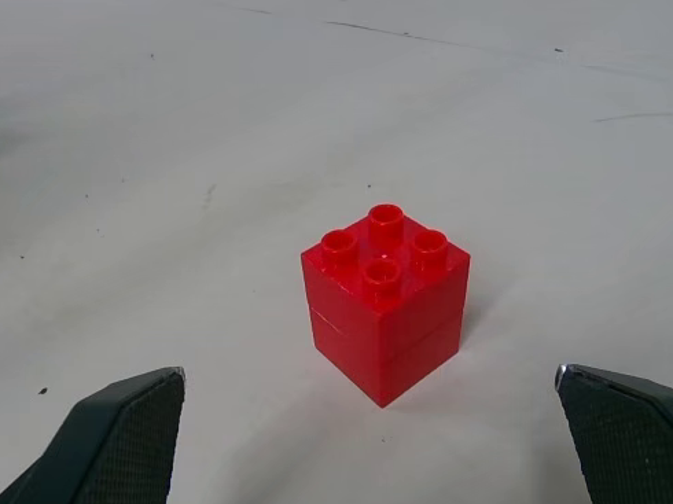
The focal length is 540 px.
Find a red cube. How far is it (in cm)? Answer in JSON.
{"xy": [386, 278], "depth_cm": 13.1}
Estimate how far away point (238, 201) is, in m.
0.220
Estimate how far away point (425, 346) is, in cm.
14.4
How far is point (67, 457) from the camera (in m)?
0.065
